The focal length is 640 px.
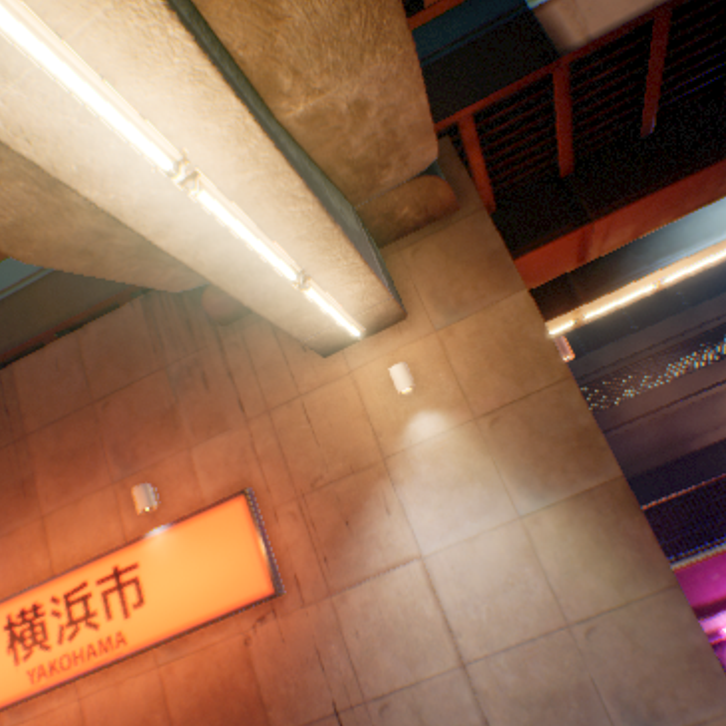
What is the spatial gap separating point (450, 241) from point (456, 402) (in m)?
2.59

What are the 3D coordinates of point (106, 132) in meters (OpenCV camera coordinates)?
(-1.83, -1.65, 4.59)

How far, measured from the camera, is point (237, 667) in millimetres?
9545

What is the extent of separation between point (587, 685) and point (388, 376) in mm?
4958

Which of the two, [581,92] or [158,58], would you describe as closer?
[158,58]

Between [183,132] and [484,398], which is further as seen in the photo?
[484,398]

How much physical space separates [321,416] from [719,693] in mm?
6378

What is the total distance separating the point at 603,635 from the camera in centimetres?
823

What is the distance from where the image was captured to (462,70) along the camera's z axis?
10.8 m

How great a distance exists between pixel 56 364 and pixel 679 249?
1594 cm

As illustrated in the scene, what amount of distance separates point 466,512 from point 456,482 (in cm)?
44

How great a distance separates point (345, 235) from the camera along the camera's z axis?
7.06 m

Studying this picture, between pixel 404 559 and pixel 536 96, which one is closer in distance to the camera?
pixel 404 559

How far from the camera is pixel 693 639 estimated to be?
26.0 feet

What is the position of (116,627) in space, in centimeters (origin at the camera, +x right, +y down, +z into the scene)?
(-386, 415, 1005)

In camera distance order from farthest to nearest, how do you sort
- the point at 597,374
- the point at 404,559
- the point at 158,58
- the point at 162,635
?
the point at 597,374 > the point at 162,635 > the point at 404,559 > the point at 158,58

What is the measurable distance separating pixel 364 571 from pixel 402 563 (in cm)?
58

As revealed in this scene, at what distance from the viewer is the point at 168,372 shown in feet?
36.3

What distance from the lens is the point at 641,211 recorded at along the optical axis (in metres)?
13.4

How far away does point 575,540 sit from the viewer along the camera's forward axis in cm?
857

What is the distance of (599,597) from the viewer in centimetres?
833

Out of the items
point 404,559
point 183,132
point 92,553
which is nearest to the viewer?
point 183,132

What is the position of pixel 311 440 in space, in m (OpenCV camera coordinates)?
(-0.80, 1.22, 10.01)
